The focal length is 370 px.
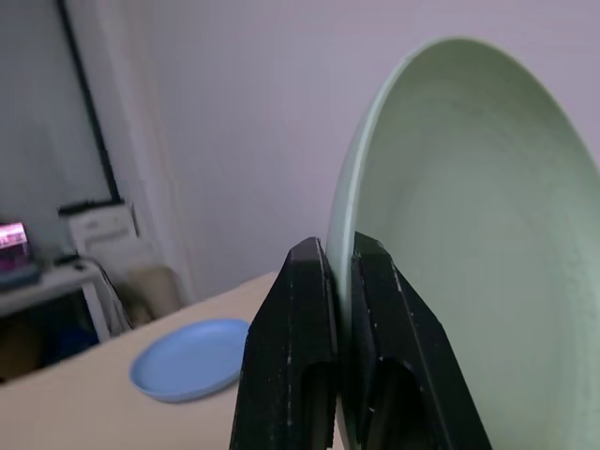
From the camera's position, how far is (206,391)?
45.5 centimetres

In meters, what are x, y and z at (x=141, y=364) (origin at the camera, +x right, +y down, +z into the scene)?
(-0.227, 0.206, 0.542)

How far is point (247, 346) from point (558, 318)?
0.17 m

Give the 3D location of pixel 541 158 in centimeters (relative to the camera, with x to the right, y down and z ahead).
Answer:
(11.7, -3.1, 17.4)

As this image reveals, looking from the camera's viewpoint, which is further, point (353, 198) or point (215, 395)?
point (215, 395)

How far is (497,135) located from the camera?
16.1cm

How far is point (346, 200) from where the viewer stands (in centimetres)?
7.9

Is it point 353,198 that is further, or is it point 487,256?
point 487,256

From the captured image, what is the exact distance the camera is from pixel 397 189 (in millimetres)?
122

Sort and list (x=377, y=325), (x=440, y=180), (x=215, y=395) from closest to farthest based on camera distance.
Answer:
(x=377, y=325) < (x=440, y=180) < (x=215, y=395)

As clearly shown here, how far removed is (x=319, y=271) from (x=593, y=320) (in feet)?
0.57

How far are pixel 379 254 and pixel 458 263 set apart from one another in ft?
0.26

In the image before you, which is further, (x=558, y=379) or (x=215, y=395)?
(x=215, y=395)

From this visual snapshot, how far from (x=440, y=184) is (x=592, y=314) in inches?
4.27

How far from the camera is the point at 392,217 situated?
120 mm

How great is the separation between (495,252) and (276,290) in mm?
124

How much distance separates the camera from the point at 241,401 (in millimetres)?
57

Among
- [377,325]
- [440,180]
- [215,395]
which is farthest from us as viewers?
[215,395]

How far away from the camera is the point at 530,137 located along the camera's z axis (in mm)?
169

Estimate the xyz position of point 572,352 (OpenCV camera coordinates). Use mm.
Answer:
(127, 58, 167)

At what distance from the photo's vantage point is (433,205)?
13.6cm

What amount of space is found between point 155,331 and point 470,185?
0.65 meters

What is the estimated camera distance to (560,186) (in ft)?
0.58
